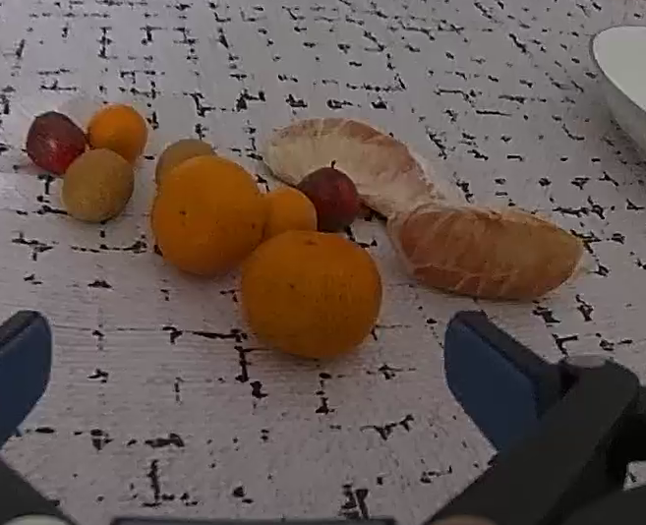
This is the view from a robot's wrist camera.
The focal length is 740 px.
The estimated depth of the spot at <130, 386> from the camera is 20.8cm.
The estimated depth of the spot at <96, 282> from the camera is 23.7cm.
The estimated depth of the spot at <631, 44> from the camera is 42.7cm.
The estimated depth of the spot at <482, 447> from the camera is 21.4cm.
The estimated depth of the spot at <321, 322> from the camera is 21.7cm.
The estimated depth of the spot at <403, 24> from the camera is 45.7cm.
